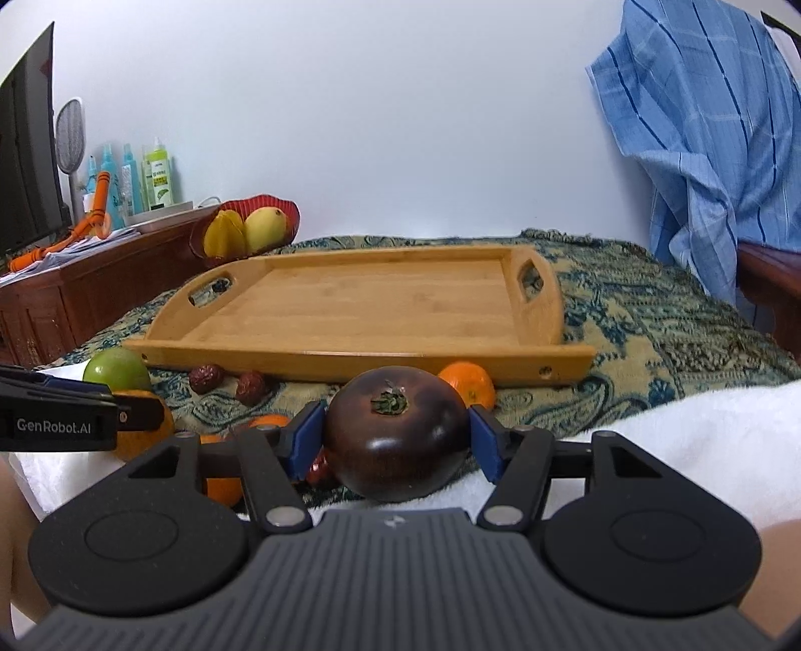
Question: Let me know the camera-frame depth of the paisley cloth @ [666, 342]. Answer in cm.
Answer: 25 cm

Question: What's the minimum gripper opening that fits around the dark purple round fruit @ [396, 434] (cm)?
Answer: 5 cm

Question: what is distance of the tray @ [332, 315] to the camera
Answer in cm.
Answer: 33 cm

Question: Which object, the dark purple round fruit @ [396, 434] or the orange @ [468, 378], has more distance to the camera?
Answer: The orange

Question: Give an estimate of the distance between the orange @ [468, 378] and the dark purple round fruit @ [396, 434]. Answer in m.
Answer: 0.09 m

